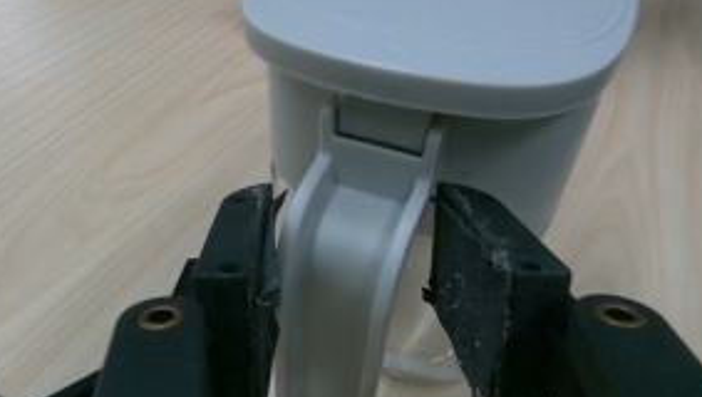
1. i need the depth for the curved grey handle seen at (x=346, y=301)
Options: 9 cm | 14 cm
9 cm
2. For this image, is point (x=482, y=127) less than 22 cm away from the camera?
Options: No | Yes
Yes
3. Who is nearer to the camera, point (x=514, y=328) or point (x=351, y=187)?
Options: point (x=514, y=328) | point (x=351, y=187)
point (x=514, y=328)
4. How far back from the lens is point (x=576, y=373)?
Options: 7 cm | 3 cm | 4 cm | 2 cm
7 cm
5. What depth would a depth sensor at the camera report for point (x=328, y=298)?
Options: 17 cm | 52 cm | 29 cm | 9 cm
9 cm
